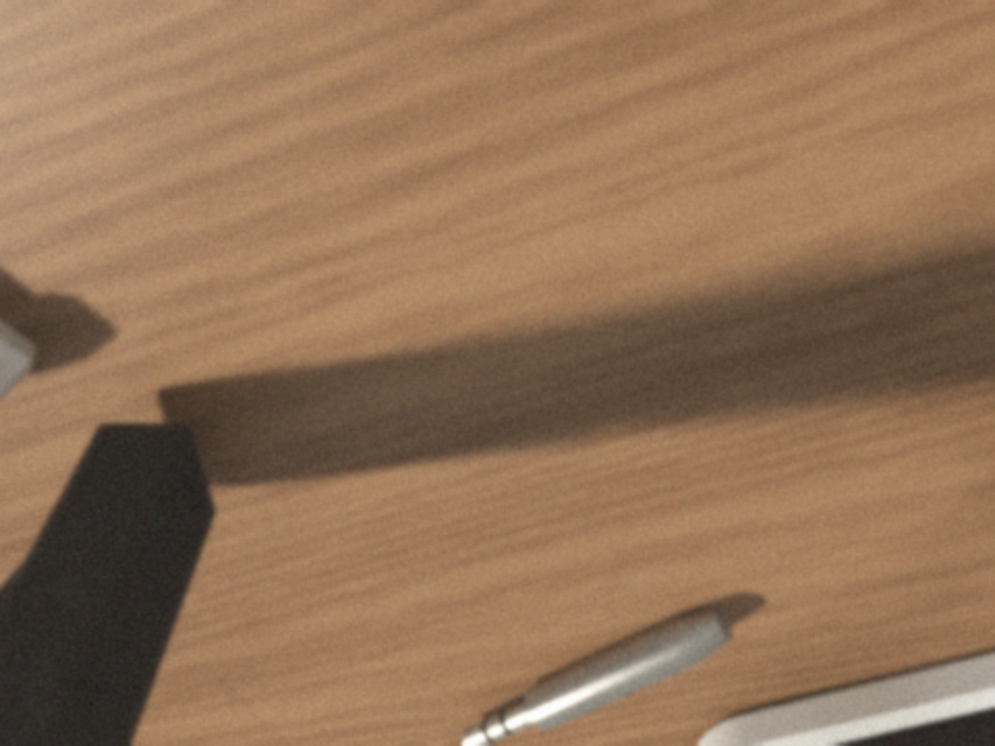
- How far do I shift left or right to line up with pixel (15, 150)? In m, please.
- 0.058 metres to the left
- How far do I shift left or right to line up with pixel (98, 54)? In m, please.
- 0.047 metres to the left
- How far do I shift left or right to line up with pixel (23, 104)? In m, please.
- 0.055 metres to the left
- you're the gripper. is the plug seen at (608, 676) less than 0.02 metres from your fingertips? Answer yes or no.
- no
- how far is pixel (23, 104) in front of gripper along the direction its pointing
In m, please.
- approximately 0.005 metres
